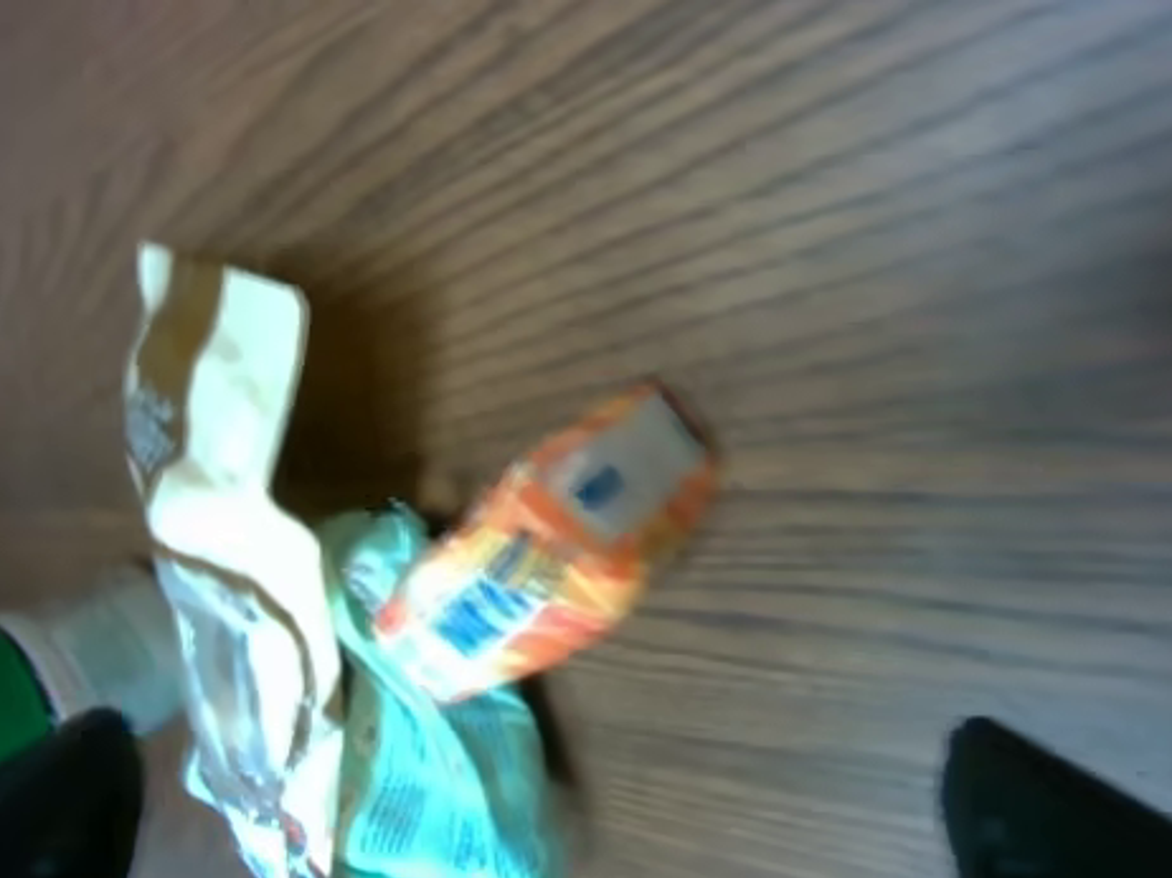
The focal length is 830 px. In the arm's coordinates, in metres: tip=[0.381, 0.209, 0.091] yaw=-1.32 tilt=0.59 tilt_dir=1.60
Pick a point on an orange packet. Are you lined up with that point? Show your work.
Orange packet: pixel (526, 582)
Spot straight below the gripper: (816, 502)
Offset right in the image ≈ -0.039 m
Offset up in the image ≈ -0.008 m
Image right, in the arm's axes = (cos(yaw), sin(yaw)) = (cos(-1.32), sin(-1.32)) = (0.248, -0.969)
Image up, in the arm's axes = (-sin(yaw), cos(yaw)) = (0.969, 0.248)
Move = offset right × image right + offset up × image up = -0.039 × (0.248, -0.969) + (-0.008) × (0.969, 0.248) = (-0.017, 0.036) m
New position = tip + move = (0.381, 0.209) + (-0.017, 0.036) = (0.364, 0.245) m
Length of the move = √((-0.017)² + 0.036²) = 0.040 m
Lined up (within 0.02 m)? 0.040 ≥ 0.02, so no
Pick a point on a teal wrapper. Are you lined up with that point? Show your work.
Teal wrapper: pixel (447, 828)
Spot straight below the gripper: (816, 502)
Offset right in the image ≈ -0.079 m
Offset up in the image ≈ -0.098 m
Image right, in the arm's axes = (cos(yaw), sin(yaw)) = (cos(-1.32), sin(-1.32)) = (0.248, -0.969)
Image up, in the arm's axes = (-sin(yaw), cos(yaw)) = (0.969, 0.248)
Move = offset right × image right + offset up × image up = -0.079 × (0.248, -0.969) + (-0.098) × (0.969, 0.248) = (-0.115, 0.052) m
New position = tip + move = (0.381, 0.209) + (-0.115, 0.052) = (0.266, 0.261) m
Length of the move = √((-0.115)² + 0.052²) = 0.126 m
Lined up (within 0.02 m)? 0.126 ≥ 0.02, so no
